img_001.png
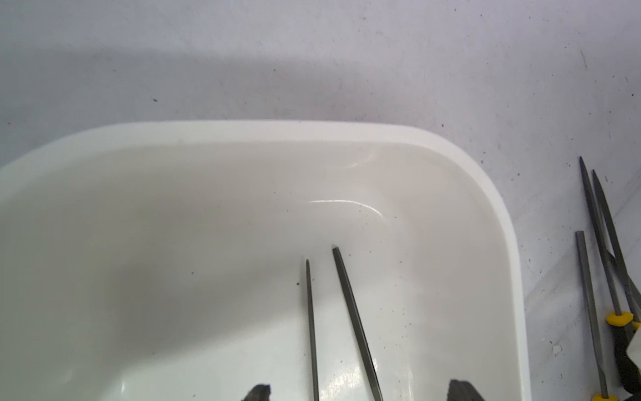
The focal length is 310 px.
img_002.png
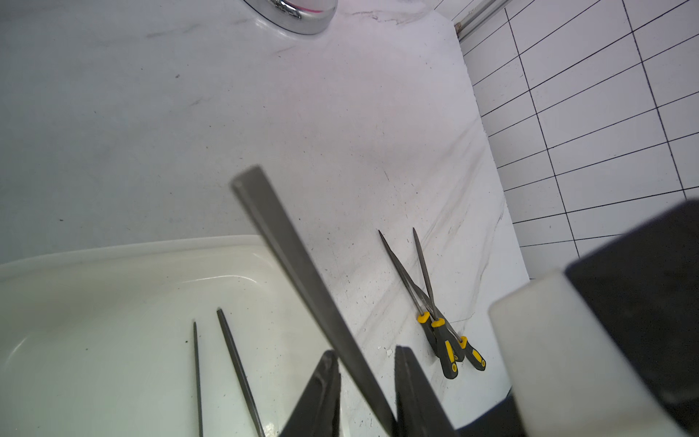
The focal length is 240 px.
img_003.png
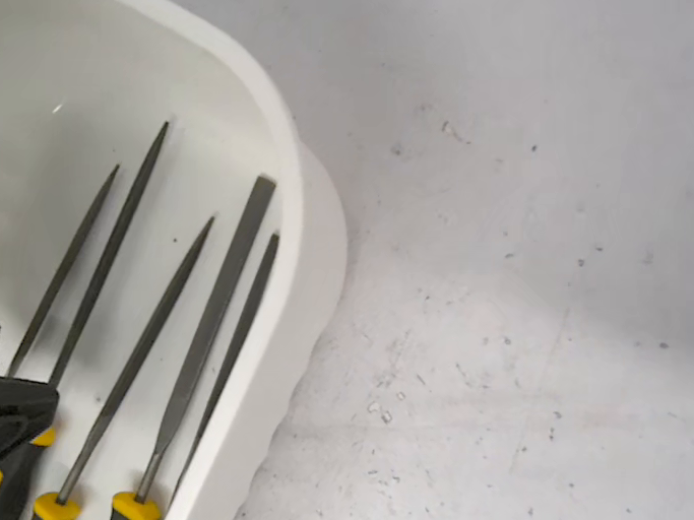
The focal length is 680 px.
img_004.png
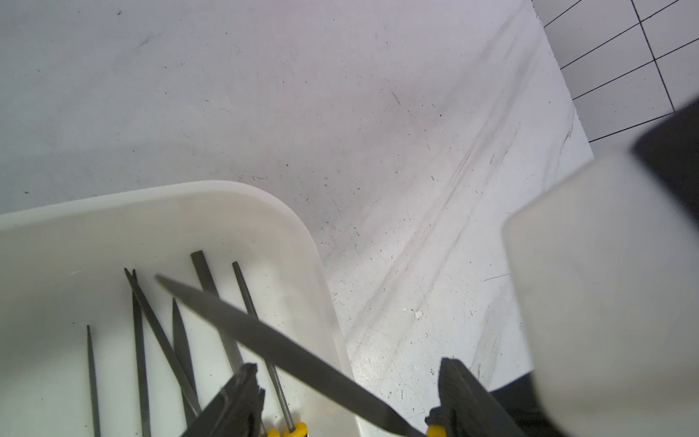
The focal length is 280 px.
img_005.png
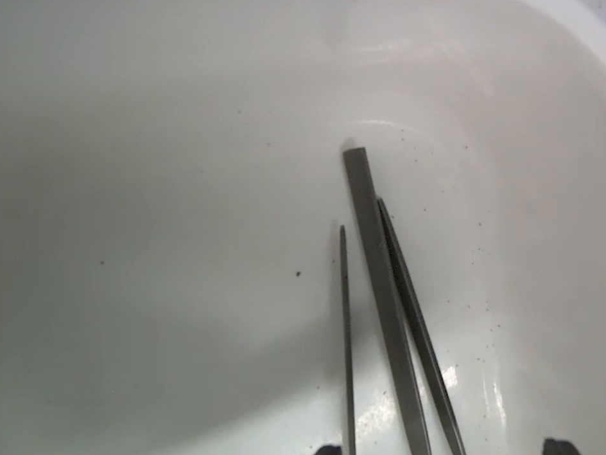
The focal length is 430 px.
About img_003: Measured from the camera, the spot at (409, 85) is 23.6 centimetres away.
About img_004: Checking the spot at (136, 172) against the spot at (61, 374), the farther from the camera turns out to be the spot at (136, 172).
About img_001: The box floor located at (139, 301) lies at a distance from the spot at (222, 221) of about 4.4 centimetres.
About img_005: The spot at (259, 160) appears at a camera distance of 12.4 centimetres.
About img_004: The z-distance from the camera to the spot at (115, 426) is 15.1 centimetres.
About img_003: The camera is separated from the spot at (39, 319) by 27.5 centimetres.
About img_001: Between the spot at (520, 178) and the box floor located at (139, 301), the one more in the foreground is the box floor located at (139, 301).
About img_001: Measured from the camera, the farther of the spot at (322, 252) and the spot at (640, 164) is the spot at (640, 164).
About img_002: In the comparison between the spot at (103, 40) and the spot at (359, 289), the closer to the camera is the spot at (103, 40).
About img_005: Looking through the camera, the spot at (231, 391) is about 13.0 centimetres away.
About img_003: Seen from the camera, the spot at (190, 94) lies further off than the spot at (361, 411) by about 4.1 centimetres.
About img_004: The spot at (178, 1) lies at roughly 20.4 centimetres from the camera.
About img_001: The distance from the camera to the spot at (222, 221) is 14.3 centimetres.
